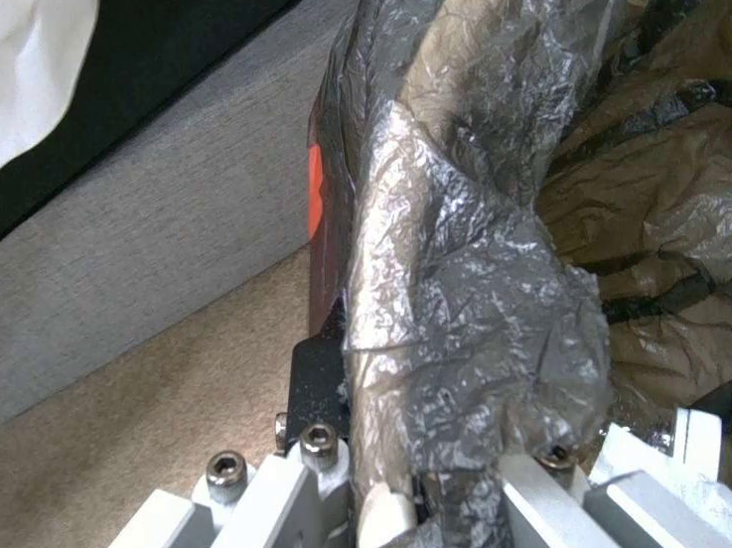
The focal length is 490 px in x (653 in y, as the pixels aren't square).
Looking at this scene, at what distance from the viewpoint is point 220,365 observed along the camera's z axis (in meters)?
0.39

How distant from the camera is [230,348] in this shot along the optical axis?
0.39 meters

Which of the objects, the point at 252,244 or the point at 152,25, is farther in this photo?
the point at 252,244

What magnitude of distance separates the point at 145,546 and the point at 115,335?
0.35 meters

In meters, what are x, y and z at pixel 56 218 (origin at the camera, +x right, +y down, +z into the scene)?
(-0.196, -0.026, 0.291)

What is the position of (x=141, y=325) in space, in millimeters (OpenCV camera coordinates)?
(-185, 31, 386)

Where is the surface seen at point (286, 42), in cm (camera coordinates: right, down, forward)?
(-5.3, -11.5, 31.8)

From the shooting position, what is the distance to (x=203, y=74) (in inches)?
12.00

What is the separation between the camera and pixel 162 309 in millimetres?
386

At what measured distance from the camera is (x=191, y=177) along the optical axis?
32.5cm

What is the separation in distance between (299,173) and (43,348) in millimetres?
220

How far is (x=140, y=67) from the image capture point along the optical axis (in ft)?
0.89

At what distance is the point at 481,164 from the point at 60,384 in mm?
404

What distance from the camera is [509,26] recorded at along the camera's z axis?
0.336 ft

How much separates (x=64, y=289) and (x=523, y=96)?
0.33 metres

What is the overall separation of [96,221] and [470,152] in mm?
286

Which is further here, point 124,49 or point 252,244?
point 252,244

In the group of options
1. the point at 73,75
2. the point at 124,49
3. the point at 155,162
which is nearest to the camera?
the point at 73,75

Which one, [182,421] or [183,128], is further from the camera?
[182,421]

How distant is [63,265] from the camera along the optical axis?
1.031 ft

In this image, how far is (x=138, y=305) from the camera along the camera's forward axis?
0.37 metres

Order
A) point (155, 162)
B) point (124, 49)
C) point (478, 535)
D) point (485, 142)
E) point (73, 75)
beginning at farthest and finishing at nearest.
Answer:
point (155, 162) > point (124, 49) > point (73, 75) > point (485, 142) > point (478, 535)

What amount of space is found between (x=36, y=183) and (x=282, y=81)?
0.15 m
